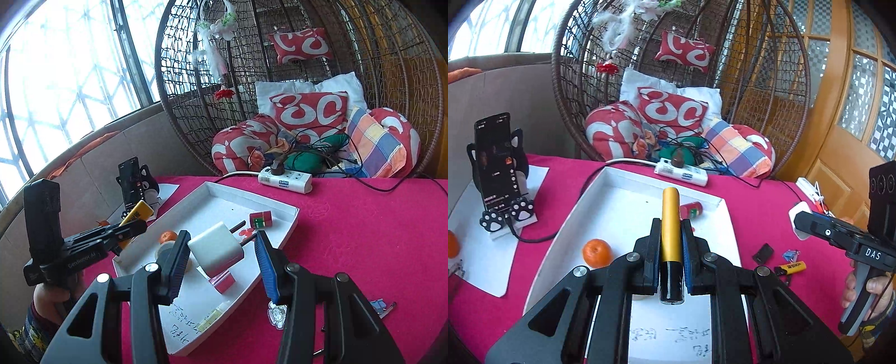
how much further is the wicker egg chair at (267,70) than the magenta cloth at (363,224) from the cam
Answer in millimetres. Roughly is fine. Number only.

535

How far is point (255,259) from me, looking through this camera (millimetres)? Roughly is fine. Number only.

270

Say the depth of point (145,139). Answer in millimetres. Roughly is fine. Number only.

642

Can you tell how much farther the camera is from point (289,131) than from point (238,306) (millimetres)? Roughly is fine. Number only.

483

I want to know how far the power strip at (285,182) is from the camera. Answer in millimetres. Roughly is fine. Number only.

373

